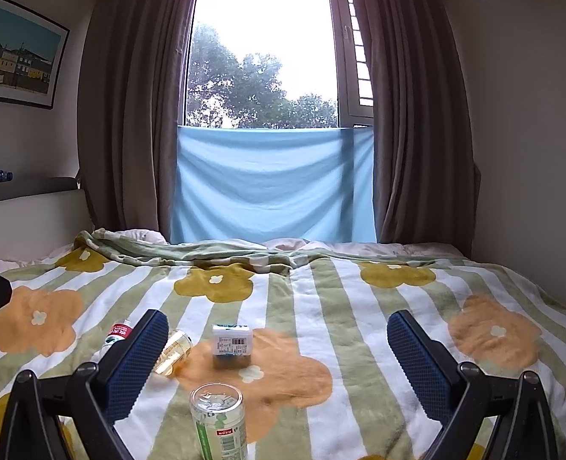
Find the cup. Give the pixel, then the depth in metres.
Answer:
[218,429], 0.213 metres

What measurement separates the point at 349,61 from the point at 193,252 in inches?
50.53

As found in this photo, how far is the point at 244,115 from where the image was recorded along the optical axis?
129.7 cm

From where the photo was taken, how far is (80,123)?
102.3 centimetres

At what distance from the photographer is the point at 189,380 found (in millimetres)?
376

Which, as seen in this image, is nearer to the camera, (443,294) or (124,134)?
(443,294)

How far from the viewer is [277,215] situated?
1369 millimetres

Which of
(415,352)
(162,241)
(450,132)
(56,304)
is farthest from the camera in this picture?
(450,132)

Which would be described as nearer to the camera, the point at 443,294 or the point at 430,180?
the point at 443,294

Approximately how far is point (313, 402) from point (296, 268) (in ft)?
1.84

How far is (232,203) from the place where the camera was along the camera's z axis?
4.435 feet

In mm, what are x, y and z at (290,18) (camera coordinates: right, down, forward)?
(52, -1257, 1178)

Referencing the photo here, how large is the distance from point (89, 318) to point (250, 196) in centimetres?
98.8

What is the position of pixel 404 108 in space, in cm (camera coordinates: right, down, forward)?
(58.3, -58.4, 105.7)

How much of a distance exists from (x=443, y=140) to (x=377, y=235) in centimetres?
62.3

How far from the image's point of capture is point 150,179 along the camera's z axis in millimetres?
1103

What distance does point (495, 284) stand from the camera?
58.4 centimetres

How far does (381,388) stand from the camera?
352 mm
